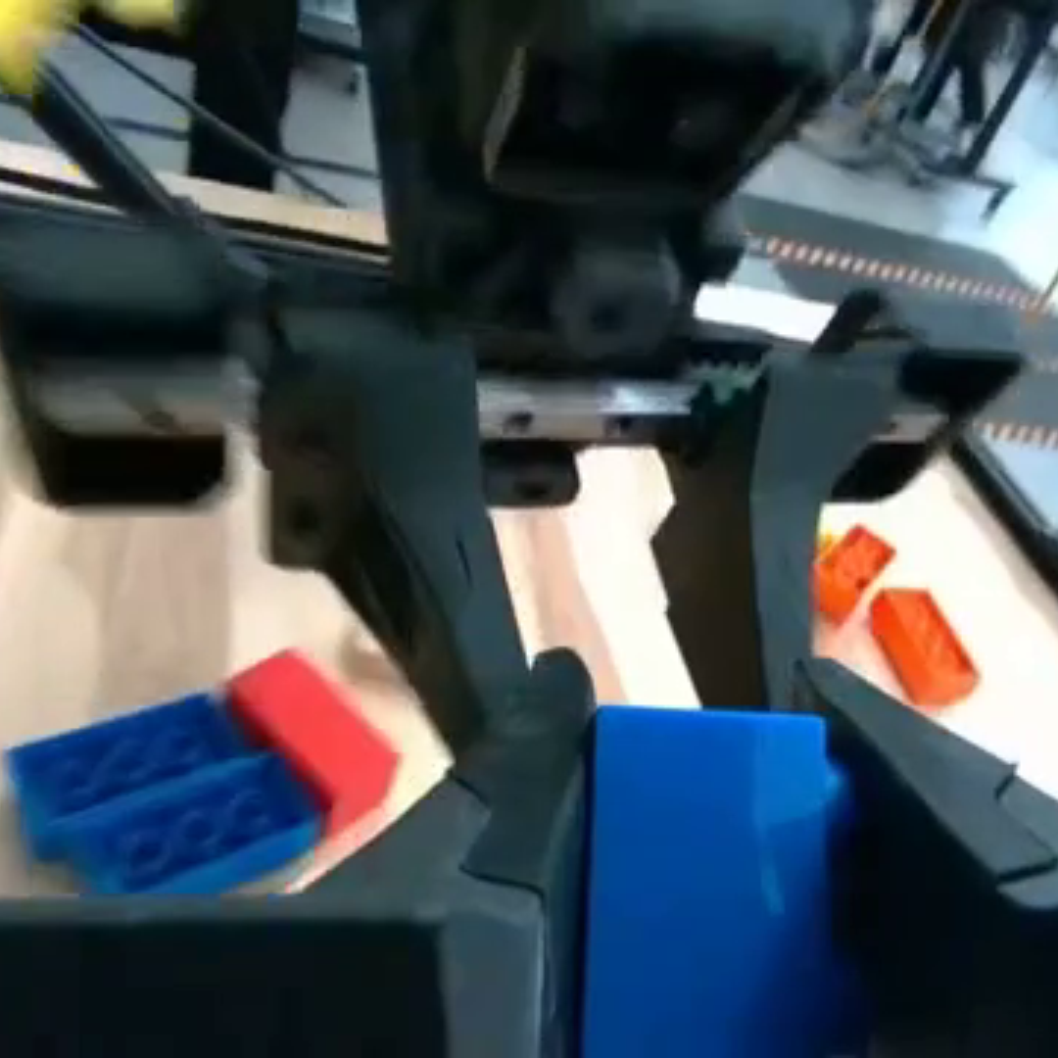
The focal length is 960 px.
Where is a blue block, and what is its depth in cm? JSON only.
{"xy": [718, 974], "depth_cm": 7.5}
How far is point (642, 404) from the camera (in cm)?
18.2
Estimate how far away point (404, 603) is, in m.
0.149
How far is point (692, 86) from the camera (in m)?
0.146
